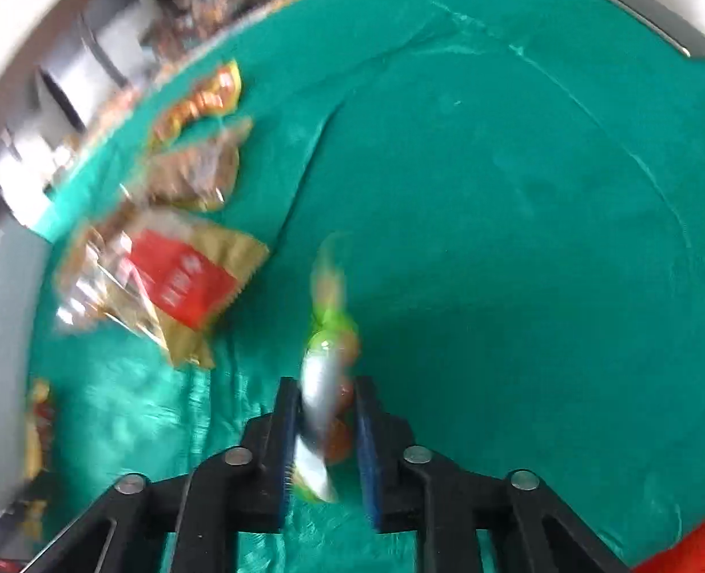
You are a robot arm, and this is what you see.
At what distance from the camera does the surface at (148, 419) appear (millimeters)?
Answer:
Around 193 mm.
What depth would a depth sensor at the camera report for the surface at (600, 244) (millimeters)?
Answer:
Around 139 mm.
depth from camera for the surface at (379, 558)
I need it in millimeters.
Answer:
Around 116 mm.
